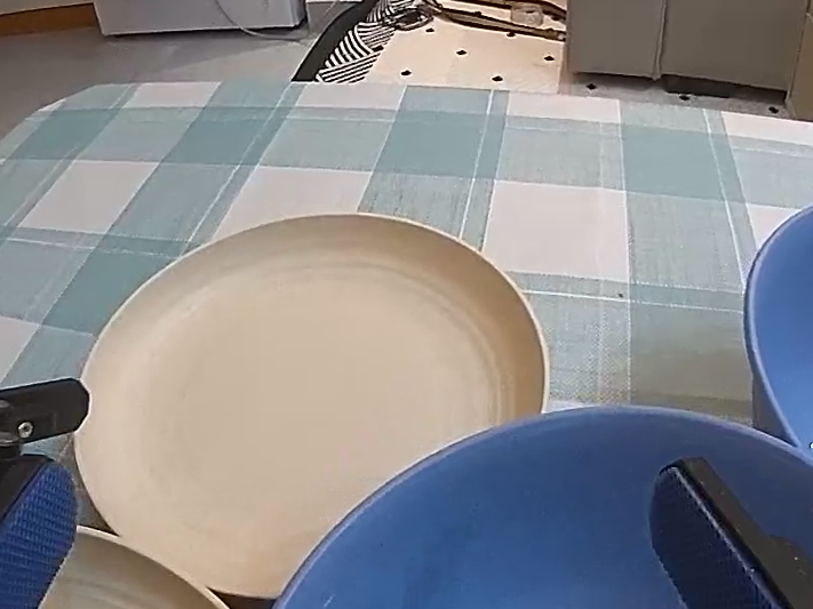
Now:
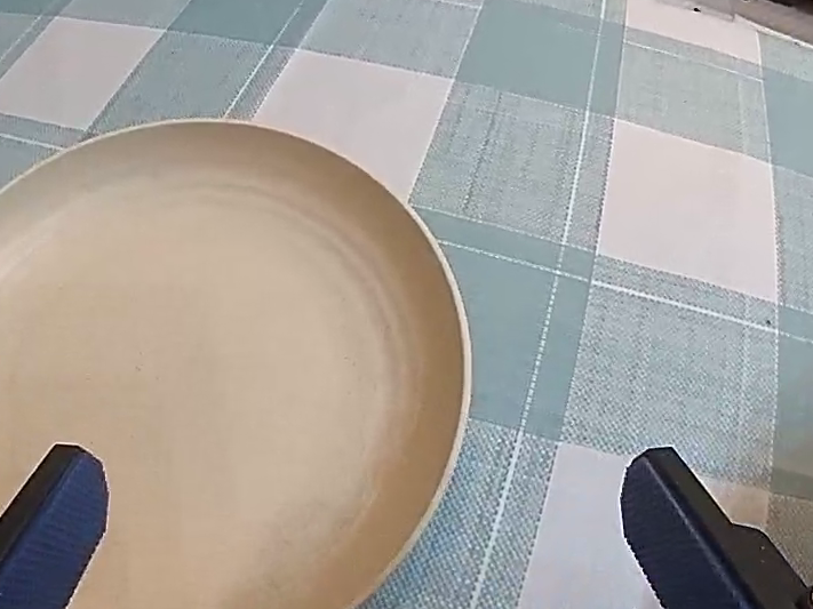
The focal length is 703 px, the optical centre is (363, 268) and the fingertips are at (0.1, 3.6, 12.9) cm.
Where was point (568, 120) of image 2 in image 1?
[458, 186]
